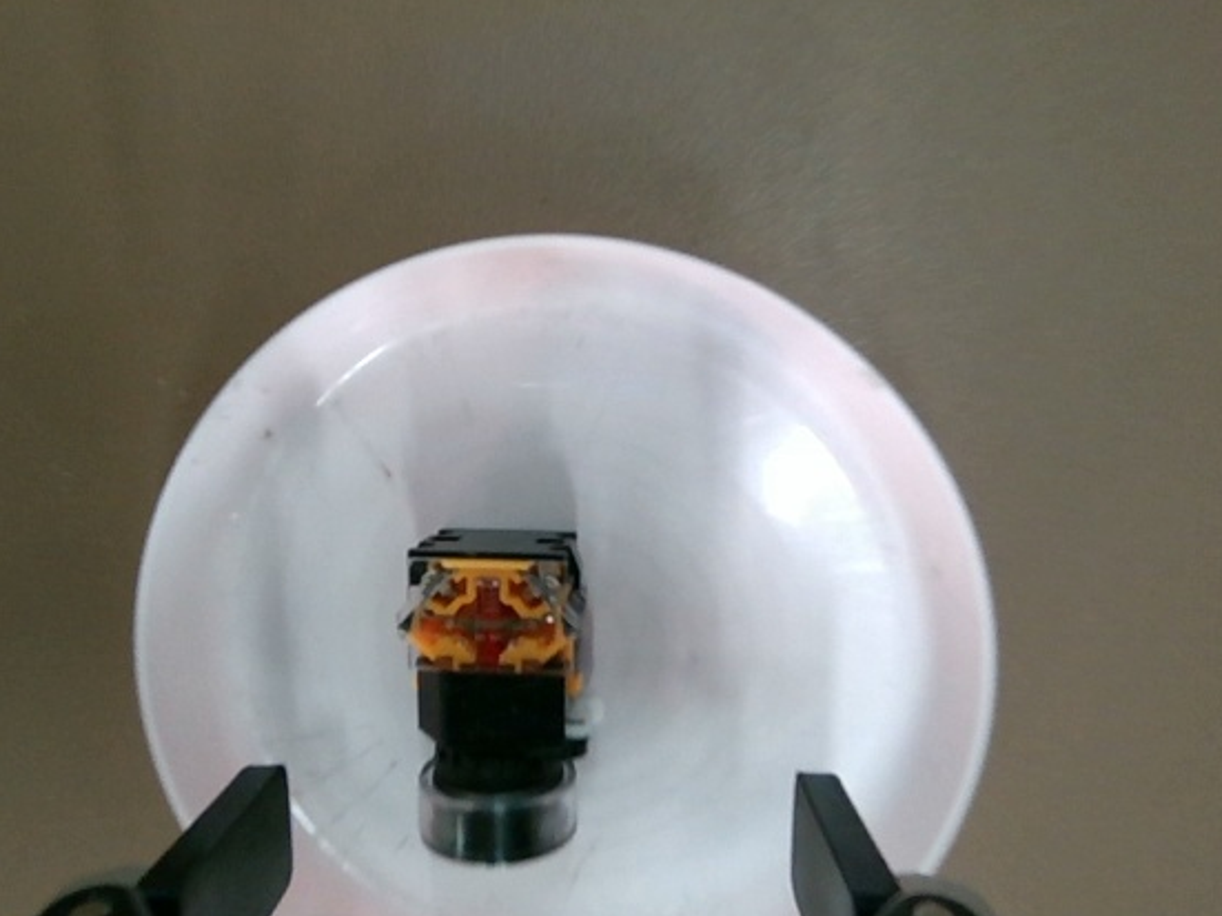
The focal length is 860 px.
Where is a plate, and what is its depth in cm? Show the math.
Location: (624, 393)
Endpoints: (136, 622), (990, 622)
Size in the image = 990 - 136 = 854 px
Actual size ≈ 18.6 cm
Depth = focal length × actual size / size in the image = 860 × 18.6 / 854 = 18.7 cm
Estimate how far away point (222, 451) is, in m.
0.19
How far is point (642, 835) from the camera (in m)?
0.21
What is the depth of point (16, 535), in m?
0.21
